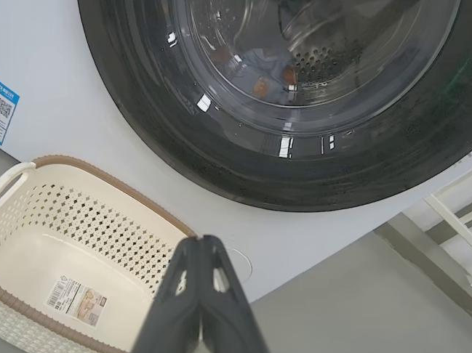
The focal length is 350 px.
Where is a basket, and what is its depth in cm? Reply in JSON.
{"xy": [70, 240], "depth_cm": 54.7}
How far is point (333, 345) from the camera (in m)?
0.801
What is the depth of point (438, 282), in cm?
141.7
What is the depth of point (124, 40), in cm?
38.9
